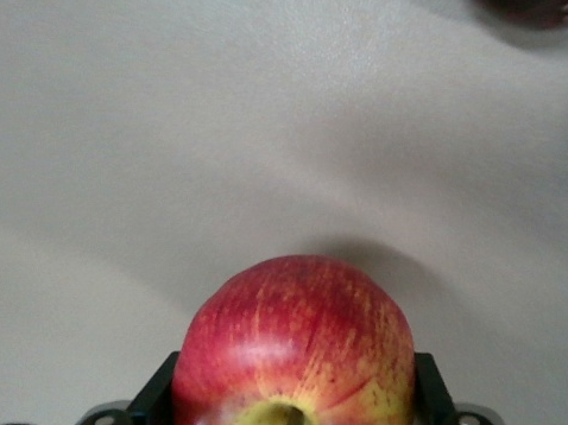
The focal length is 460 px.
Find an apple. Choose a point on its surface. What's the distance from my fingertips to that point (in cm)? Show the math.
Where the fingertips would meet: pixel (300, 385), depth ~ 16.4 cm
Apple: pixel (295, 375), depth ~ 11.7 cm
Ahead = object depth - fingertip depth = 11.7 - 16.4 = -4.7 cm
Right of the fingertips ~ 0.2 cm
Down from the fingertips ~ -2.1 cm
Total distance = sqrt(ahead**2 + right**2 + down**2) = sqrt((-4.7)**2 + 0.2**2 + (-2.1)**2) = 5.2 cm
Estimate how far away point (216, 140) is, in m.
0.194
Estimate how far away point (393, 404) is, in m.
0.121
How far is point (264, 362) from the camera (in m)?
0.118
